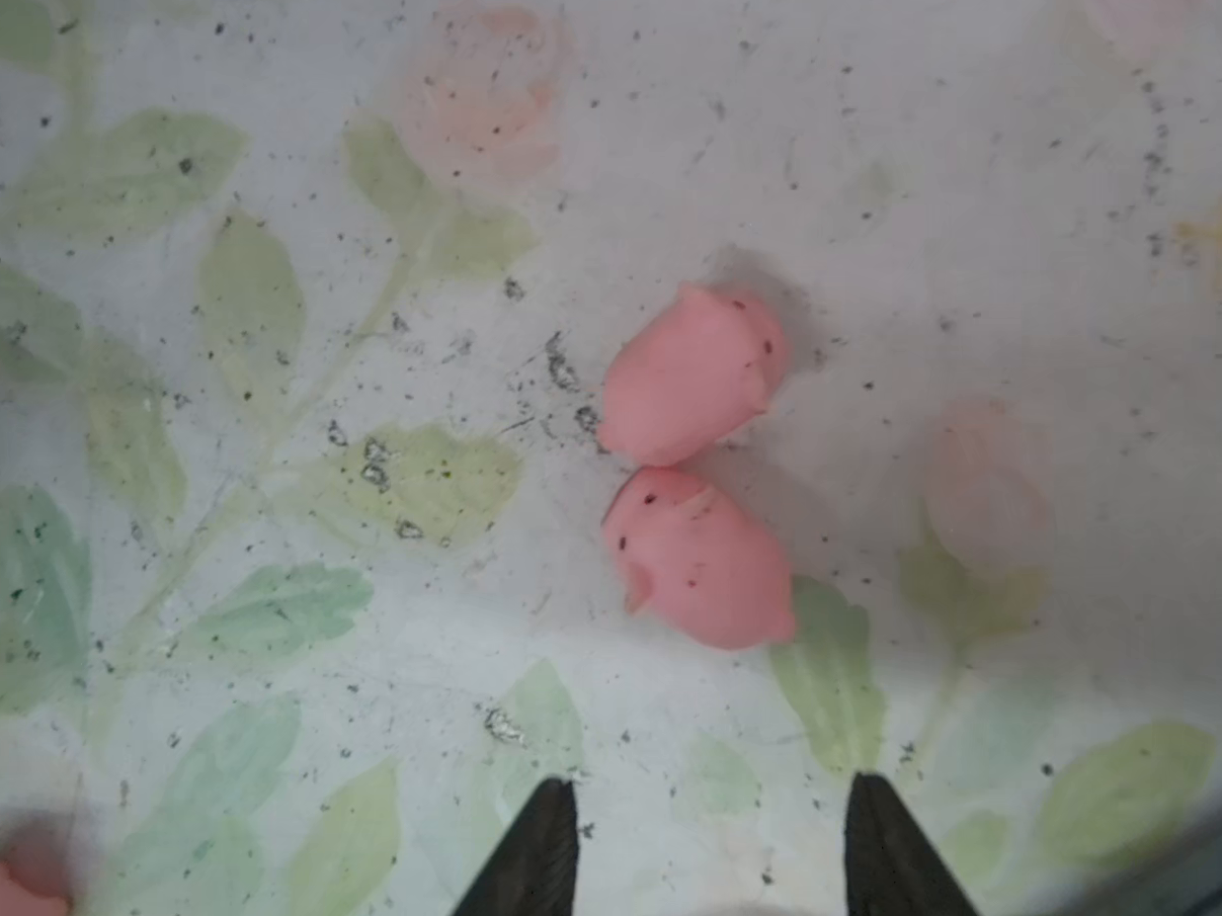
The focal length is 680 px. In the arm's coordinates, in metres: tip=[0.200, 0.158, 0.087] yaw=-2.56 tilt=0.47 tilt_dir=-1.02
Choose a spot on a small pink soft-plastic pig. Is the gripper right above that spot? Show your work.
Small pink soft-plastic pig: at (706, 571)
Where the gripper would land: (699, 635)
Gap right in the picture ≈ 0.002 m
Gap up in the picture ≈ 0.021 m
Picture right, in the arm's axes = (cos(yaw), sin(yaw)) = (cos(-2.56), sin(-2.56)) = (-0.836, -0.549)
Picture up, in the arm's axes = (-sin(yaw), cos(yaw)) = (0.549, -0.836)
Move = gap right · picture right + gap up · picture up = 0.002 · (-0.836, -0.549) + 0.021 · (0.549, -0.836) = (0.010, -0.019) m
New position = tip + move = (0.200, 0.158) + (0.010, -0.019) = (0.210, 0.139) m
Length of the move = √(0.010² + (-0.019)²) = 0.021 m
Lined up (within 0.02 m)? 0.021 ≥ 0.02, so no
